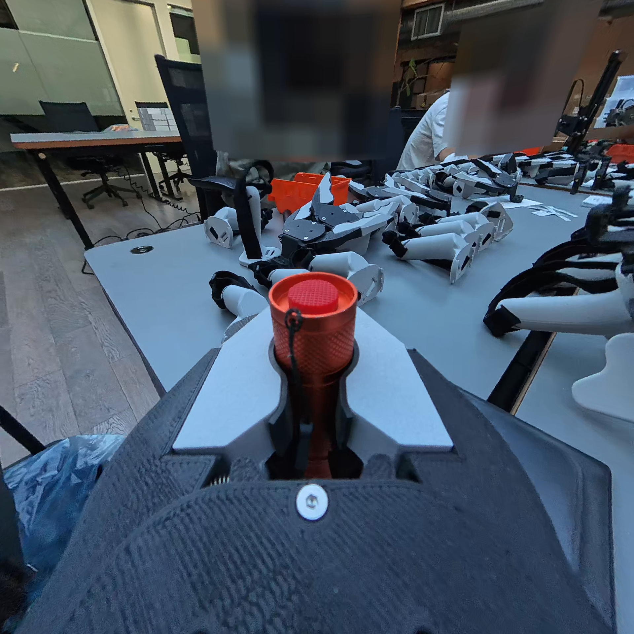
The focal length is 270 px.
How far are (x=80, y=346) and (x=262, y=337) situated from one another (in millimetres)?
1715

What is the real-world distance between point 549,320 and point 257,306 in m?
0.26

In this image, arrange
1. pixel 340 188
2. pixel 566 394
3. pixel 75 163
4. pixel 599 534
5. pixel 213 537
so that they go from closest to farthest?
pixel 213 537 < pixel 599 534 < pixel 566 394 < pixel 340 188 < pixel 75 163

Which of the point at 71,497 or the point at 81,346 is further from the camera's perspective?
the point at 81,346

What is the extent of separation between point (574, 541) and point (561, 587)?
153 mm

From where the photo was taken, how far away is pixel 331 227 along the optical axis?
415 mm

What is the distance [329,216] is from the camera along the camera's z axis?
0.43 m

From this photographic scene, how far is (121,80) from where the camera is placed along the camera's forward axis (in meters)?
4.44

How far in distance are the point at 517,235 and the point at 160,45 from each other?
22.451 ft

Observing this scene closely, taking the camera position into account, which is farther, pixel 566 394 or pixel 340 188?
pixel 340 188

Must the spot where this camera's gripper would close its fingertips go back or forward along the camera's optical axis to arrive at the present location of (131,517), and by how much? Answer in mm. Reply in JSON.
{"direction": "back", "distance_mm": 102}

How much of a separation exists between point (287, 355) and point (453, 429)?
4.9 cm

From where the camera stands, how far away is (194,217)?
9.857 feet

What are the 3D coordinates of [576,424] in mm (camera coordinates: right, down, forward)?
(197, 82, 201)

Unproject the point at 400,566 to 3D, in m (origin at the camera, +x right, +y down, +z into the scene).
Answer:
(0.013, 0.040, 0.043)

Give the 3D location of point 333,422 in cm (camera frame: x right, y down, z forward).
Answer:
(0.6, 4.0, 9.9)

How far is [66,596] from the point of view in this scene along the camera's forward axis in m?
0.04

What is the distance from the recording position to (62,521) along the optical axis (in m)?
0.40

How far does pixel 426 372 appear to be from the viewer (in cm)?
8.4

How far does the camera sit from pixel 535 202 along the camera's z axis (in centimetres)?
73.4

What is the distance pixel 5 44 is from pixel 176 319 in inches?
248.00

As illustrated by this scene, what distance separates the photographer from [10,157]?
4.04 metres

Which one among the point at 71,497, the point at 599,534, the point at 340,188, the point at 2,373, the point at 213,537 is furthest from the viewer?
the point at 2,373

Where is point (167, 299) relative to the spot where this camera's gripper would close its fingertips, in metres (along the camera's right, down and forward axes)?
(-0.183, -0.009, 0.177)

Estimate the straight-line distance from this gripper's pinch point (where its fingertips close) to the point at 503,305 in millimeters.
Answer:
224

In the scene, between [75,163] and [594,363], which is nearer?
[594,363]

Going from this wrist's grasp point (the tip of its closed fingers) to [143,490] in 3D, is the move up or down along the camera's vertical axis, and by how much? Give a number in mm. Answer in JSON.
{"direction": "down", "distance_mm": 49}
